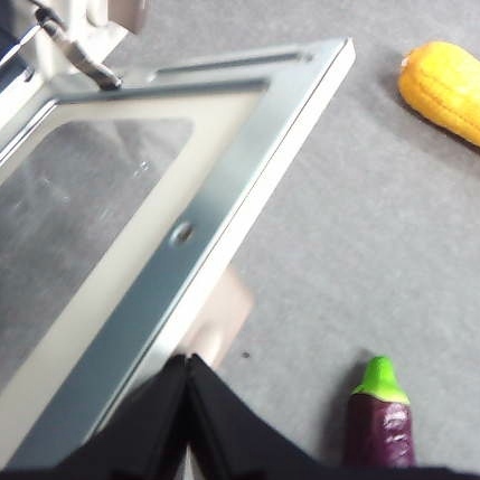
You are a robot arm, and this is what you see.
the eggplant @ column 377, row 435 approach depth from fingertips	12.3 cm
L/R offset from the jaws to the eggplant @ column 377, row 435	right 10.3 cm
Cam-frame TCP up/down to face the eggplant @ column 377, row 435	down
